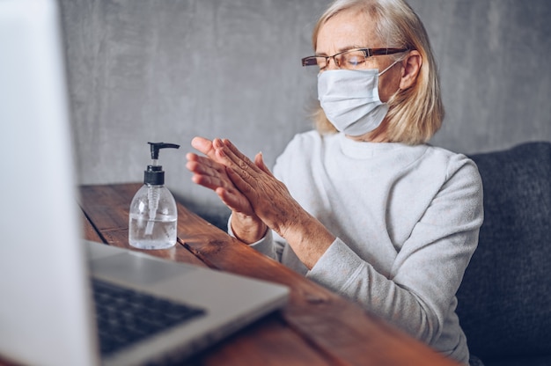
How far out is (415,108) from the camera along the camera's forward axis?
1291 mm

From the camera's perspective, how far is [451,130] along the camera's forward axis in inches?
82.4

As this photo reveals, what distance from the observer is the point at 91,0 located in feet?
5.24

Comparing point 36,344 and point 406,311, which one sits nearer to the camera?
point 36,344

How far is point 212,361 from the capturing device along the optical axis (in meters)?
0.51

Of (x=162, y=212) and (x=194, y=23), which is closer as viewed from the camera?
(x=162, y=212)

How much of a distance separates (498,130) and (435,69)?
978 millimetres

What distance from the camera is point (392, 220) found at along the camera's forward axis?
48.6 inches

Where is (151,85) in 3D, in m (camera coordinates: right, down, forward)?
(-0.37, -0.29, 1.69)

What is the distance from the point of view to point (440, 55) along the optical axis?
2.04 m

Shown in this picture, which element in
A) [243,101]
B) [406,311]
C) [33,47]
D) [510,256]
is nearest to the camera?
[33,47]

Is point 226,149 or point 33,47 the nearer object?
point 33,47

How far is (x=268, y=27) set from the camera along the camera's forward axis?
1.79 m

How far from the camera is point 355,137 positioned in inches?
53.4

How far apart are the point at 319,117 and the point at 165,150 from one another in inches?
20.9

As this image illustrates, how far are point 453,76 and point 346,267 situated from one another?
1.34 meters

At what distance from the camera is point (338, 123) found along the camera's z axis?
1314mm

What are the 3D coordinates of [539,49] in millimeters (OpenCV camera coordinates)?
(1021, -515, 2162)

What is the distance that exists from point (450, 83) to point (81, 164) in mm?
1316

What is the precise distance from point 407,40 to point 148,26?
0.79m

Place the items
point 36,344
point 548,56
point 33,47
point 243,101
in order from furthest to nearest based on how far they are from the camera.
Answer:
point 548,56 → point 243,101 → point 36,344 → point 33,47

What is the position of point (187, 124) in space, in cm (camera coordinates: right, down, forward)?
(-27, -18, 175)

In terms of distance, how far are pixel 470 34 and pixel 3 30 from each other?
196 centimetres
